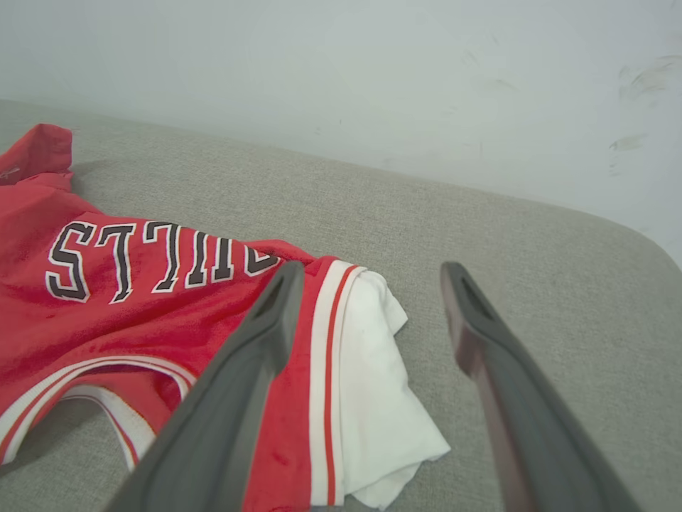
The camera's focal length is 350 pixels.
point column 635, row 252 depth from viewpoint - 336mm
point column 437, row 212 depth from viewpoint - 351mm
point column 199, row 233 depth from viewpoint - 242mm
